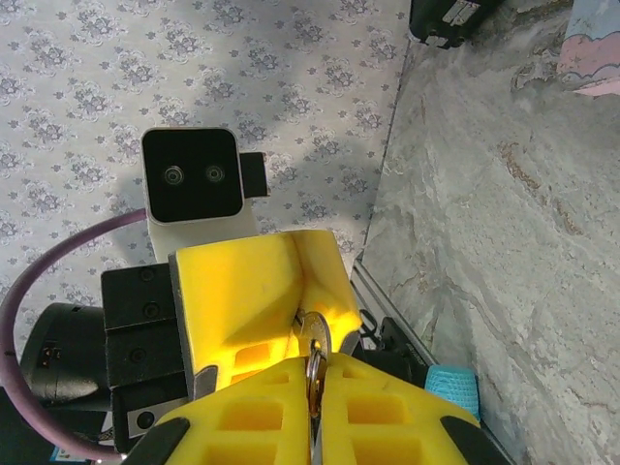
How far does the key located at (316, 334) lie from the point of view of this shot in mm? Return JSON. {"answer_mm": 91}
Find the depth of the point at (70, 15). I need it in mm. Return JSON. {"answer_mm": 566}
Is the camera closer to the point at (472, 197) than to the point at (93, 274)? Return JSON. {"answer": true}
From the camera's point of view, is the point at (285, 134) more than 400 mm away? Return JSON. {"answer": true}
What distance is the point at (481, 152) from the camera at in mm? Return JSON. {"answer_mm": 362}
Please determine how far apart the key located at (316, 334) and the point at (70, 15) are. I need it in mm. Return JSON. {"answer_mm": 696}
